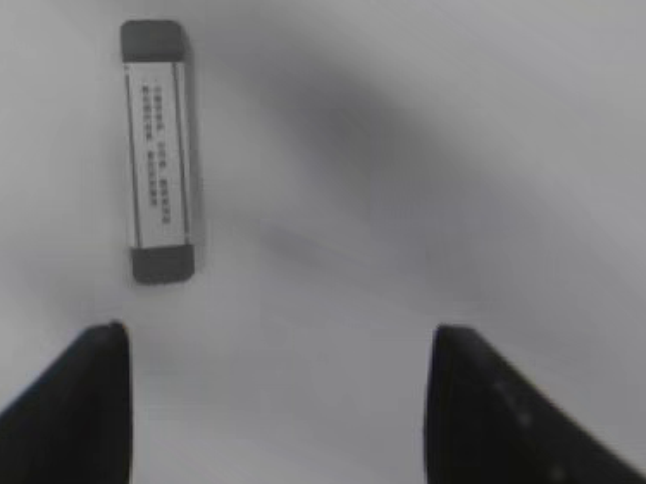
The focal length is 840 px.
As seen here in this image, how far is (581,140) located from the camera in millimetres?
249

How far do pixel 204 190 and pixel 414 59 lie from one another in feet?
0.226

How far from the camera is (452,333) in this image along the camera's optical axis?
11.7 cm

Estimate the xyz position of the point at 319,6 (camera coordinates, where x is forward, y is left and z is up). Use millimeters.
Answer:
(226, 1, 64)

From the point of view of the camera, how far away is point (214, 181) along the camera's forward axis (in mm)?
223

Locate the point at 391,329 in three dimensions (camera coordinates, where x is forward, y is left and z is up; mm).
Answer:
(239, -19, -24)

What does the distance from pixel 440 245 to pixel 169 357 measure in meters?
0.080

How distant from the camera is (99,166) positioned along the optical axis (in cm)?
21.6

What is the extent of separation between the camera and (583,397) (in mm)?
255

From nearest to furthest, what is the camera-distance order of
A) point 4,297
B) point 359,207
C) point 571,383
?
point 4,297 → point 359,207 → point 571,383

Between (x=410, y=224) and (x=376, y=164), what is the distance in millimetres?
19

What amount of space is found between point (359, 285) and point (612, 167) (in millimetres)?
82

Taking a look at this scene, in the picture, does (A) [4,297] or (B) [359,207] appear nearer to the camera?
(A) [4,297]

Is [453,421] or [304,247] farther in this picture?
[304,247]

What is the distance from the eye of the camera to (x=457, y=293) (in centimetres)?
24.3

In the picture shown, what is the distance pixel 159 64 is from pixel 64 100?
26 mm

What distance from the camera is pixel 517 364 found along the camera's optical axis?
24.9 cm

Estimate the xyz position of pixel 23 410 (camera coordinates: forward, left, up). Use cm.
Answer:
(9.3, 3.3, -1.8)

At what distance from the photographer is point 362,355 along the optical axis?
0.779 ft

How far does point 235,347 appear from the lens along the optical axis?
228mm

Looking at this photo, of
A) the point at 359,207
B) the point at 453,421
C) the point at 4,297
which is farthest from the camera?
the point at 359,207
